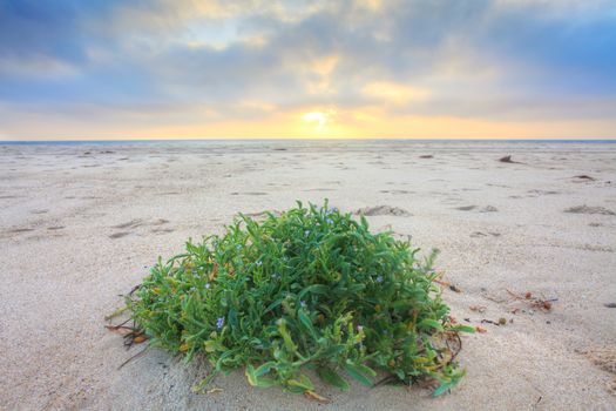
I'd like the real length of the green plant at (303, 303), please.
Estimated 22.0 inches.
